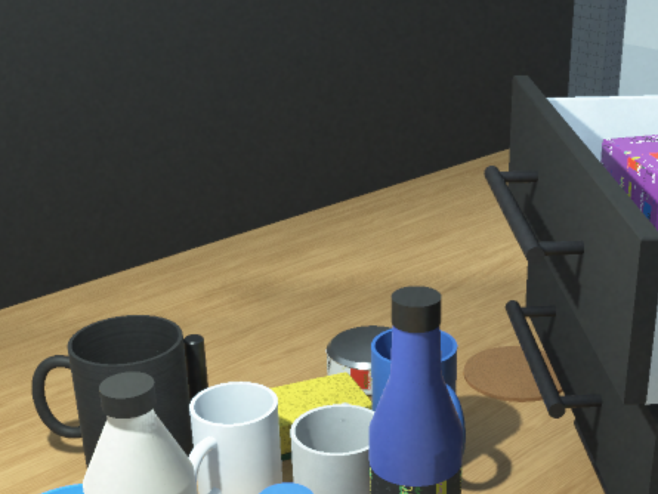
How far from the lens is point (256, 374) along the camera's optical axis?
1020 millimetres

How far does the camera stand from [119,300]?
1.186m

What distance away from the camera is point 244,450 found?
79.2 cm

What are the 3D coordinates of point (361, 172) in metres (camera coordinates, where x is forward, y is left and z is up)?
(1.472, -0.045, 0.103)

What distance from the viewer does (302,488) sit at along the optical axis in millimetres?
695

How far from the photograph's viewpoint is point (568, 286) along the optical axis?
0.643 m

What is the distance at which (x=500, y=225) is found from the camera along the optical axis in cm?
136.6

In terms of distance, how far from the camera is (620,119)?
806 mm

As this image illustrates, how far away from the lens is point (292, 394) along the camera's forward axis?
911 mm

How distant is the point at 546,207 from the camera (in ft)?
2.294

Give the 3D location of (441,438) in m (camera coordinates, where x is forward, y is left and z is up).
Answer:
(0.640, -0.068, -0.117)

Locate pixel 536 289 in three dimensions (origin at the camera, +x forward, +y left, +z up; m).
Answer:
(0.831, -0.164, -0.033)
